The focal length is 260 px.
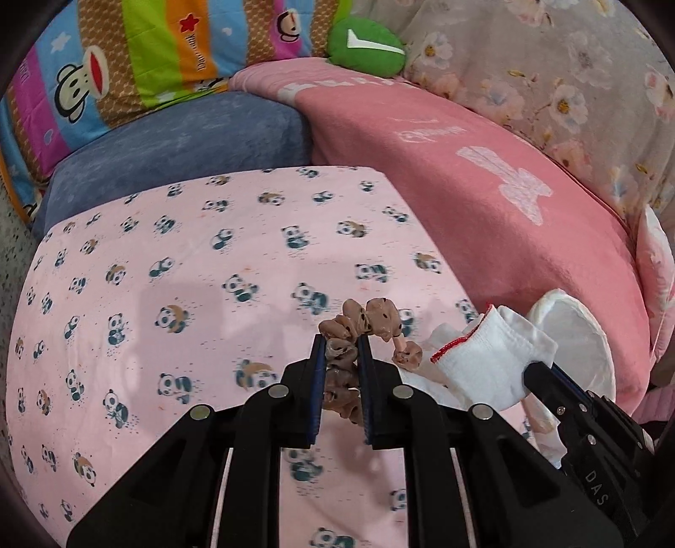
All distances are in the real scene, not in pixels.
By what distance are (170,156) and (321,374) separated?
1.773 ft

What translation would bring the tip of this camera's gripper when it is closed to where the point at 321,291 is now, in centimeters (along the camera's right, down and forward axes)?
(-2.1, -2.1, 12.3)

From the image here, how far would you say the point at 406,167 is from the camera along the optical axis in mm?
440

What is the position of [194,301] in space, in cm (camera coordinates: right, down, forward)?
(-14.4, 2.4, 22.1)

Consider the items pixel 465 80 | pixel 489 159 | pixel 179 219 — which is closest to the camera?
pixel 179 219

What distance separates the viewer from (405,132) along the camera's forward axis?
43.7cm

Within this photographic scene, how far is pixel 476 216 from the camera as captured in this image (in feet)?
1.269

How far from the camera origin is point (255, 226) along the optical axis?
0.946 ft

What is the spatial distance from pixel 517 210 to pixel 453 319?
0.825 ft

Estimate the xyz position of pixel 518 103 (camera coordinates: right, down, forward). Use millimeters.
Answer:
(637, -633, 625)

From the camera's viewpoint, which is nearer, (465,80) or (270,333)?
(270,333)

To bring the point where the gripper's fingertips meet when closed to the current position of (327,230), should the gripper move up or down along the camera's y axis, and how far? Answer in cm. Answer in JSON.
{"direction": "up", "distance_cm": 8.9}

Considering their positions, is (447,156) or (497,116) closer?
(447,156)

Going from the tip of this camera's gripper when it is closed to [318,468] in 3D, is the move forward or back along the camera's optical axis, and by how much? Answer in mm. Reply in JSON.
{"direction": "forward", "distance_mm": 27}

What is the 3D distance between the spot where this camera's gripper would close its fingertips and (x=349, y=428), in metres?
0.099

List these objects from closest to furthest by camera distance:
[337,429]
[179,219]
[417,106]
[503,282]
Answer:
[337,429], [179,219], [503,282], [417,106]

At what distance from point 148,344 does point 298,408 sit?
202 mm

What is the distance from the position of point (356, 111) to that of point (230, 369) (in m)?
0.539

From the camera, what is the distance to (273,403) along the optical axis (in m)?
0.070

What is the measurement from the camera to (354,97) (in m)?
0.542

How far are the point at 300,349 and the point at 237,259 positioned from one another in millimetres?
117

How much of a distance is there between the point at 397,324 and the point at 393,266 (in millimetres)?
171

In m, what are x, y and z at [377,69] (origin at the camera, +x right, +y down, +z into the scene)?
(0.140, -0.865, 0.827)

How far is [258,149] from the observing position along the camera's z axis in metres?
0.547

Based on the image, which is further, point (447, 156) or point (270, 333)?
point (447, 156)

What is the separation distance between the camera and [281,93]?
1.879 feet

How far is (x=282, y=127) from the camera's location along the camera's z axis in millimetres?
559
